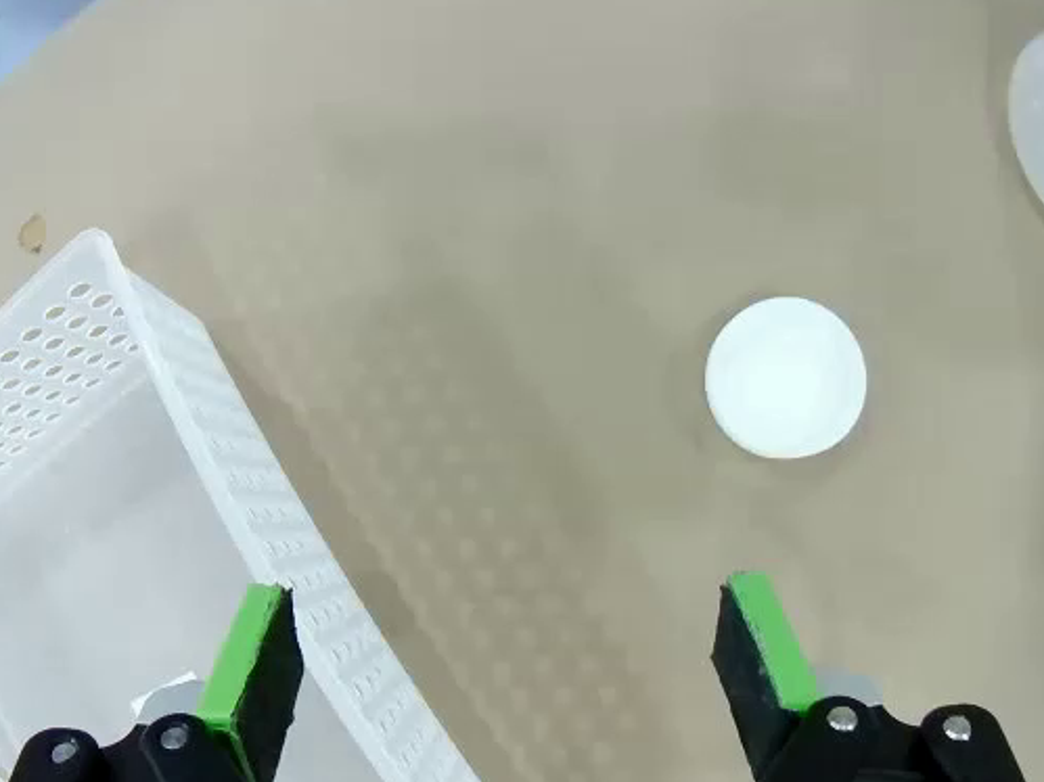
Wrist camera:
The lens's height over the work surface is 25 cm.
